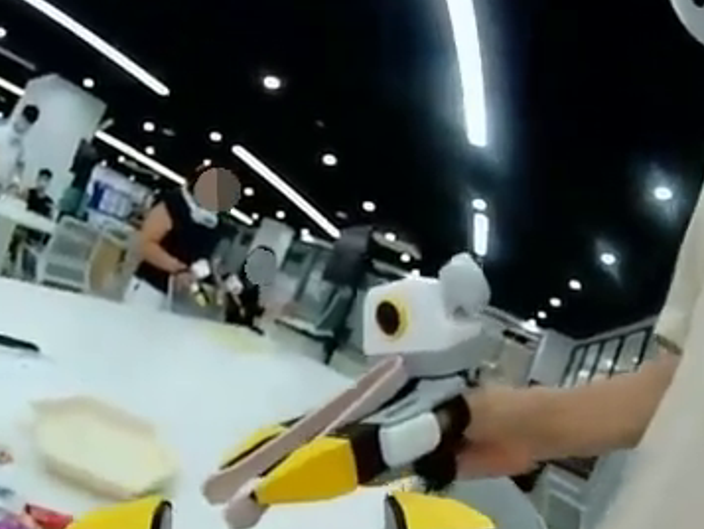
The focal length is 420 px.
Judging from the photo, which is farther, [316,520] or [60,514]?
[316,520]

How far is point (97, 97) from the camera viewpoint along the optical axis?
14.096 ft

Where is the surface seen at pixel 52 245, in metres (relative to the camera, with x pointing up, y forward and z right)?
(0.180, 2.416, -2.103)

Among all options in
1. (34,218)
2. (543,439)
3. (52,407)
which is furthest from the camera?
(34,218)

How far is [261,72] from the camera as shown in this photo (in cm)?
357.7

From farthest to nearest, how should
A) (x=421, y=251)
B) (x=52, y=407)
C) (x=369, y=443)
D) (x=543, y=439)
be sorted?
1. (x=421, y=251)
2. (x=52, y=407)
3. (x=543, y=439)
4. (x=369, y=443)

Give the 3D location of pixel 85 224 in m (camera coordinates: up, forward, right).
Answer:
(0.355, 2.732, -2.015)

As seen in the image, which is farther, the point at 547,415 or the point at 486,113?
the point at 486,113

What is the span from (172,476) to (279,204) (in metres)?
5.023

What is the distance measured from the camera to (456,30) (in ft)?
6.076

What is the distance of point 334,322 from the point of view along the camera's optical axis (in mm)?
2388

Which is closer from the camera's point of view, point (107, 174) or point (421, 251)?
point (107, 174)

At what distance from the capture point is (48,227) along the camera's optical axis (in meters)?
2.536

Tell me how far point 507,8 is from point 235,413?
2.417m

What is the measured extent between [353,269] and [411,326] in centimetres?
214.7

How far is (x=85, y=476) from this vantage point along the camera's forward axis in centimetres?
34.2

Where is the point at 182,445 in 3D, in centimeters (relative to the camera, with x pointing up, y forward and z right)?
(-28.7, 57.9, -26.2)

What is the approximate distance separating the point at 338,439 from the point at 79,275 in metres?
3.312

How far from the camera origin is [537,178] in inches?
138.42

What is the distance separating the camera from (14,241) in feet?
7.754

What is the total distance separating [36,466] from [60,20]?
12.975 feet

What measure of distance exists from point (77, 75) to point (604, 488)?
6531 mm

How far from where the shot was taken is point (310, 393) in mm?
1340
